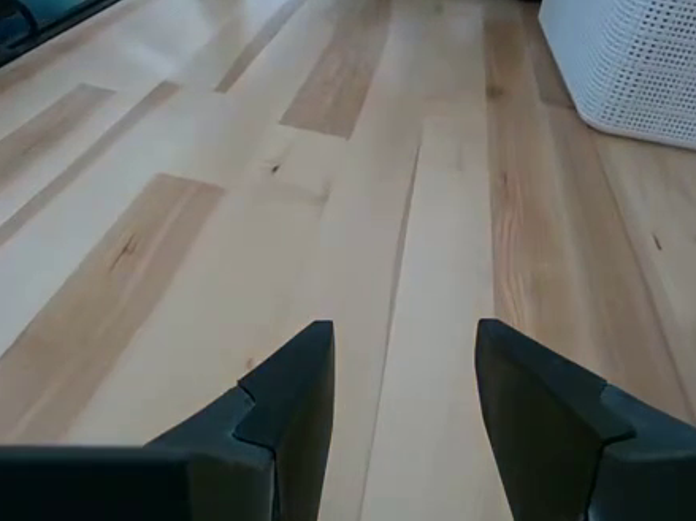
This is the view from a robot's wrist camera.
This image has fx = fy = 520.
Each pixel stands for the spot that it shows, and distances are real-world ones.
**Report the point-to-point distance between the spot at pixel (138, 415) and the spot at pixel (113, 263).**
The distance of the spot at pixel (138, 415) from the spot at pixel (113, 263) is about 7.6 cm.

**From where this photo was taken, how far away is the spot at pixel (470, 287)?**
The range from the camera to the spot at pixel (470, 287) is 23.8 cm.

**Estimate the distance from the camera to the spot at pixel (251, 173).**
The range from the camera to the spot at pixel (251, 173) is 28.1 cm.

**How far off is the spot at pixel (205, 68) from whoever took this picture?**
In camera coordinates, the spot at pixel (205, 68) has a depth of 36.6 cm.

**Which one is farther, camera-wise: the spot at pixel (138, 415) or the spot at pixel (248, 111)?**
Between the spot at pixel (248, 111) and the spot at pixel (138, 415), the one that lies farther from the camera is the spot at pixel (248, 111).

**Please tell me the depth of the spot at pixel (630, 385) as seen from the camera.**
The spot at pixel (630, 385) is at a depth of 20.8 cm.

**I want to know how far the spot at pixel (113, 263) is from the camera.**
The camera sees the spot at pixel (113, 263) at a depth of 22.2 cm.

